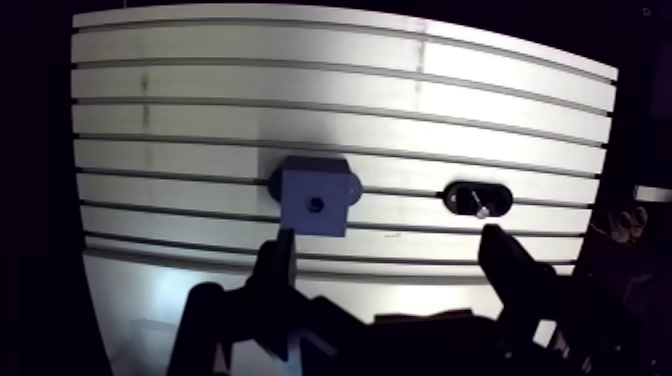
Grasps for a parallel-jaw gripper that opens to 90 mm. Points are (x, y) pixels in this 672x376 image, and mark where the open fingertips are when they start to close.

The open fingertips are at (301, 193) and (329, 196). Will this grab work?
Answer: No

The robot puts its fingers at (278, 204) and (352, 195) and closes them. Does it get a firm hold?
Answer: Yes

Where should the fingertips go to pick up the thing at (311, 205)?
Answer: [[276, 192], [353, 197]]

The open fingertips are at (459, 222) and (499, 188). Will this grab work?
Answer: No

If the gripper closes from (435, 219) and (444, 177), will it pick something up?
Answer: No

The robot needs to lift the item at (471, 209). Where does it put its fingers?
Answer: [[485, 224], [486, 179]]

